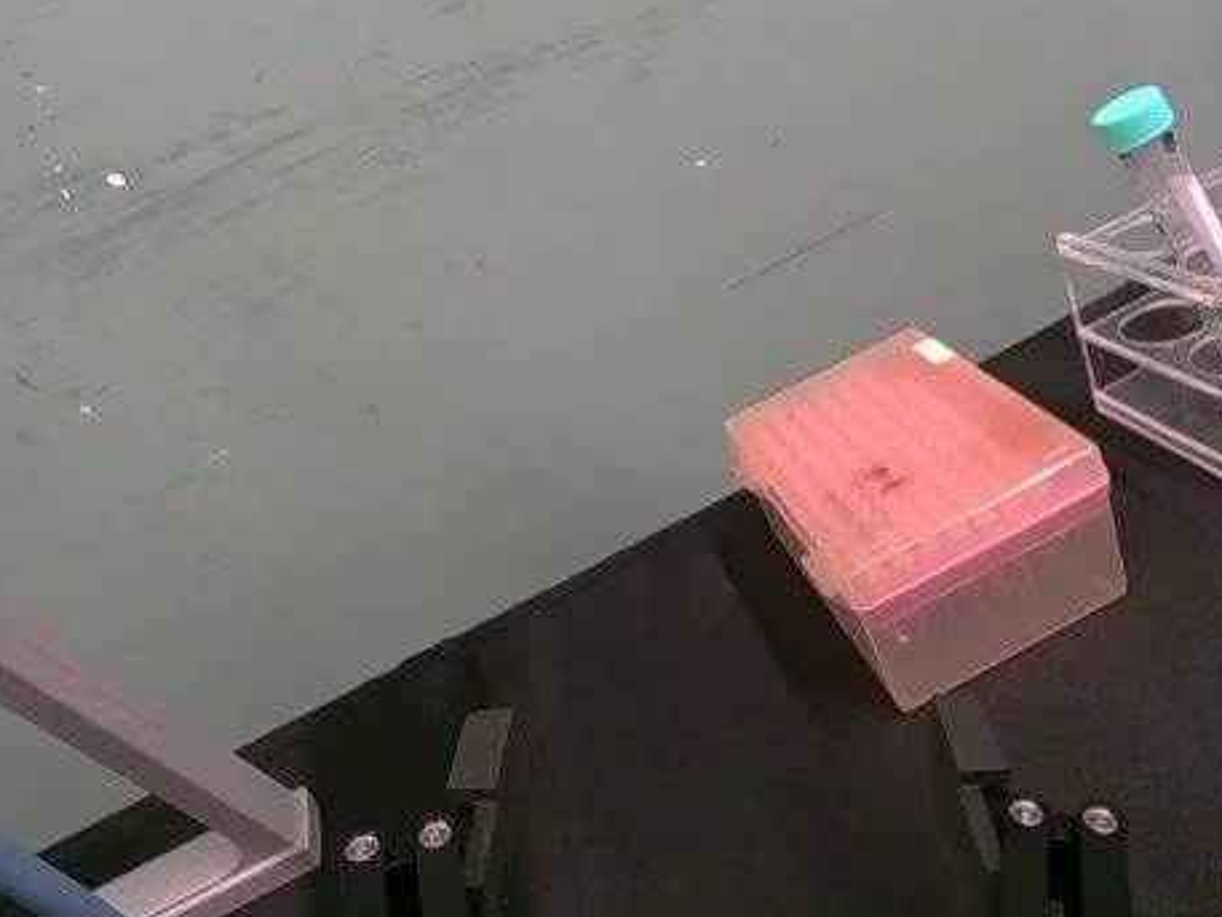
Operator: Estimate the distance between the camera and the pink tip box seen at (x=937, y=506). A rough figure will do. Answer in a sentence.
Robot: The pink tip box seen at (x=937, y=506) appears at a camera distance of 30 centimetres.
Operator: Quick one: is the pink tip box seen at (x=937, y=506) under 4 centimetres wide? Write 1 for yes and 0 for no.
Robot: 0
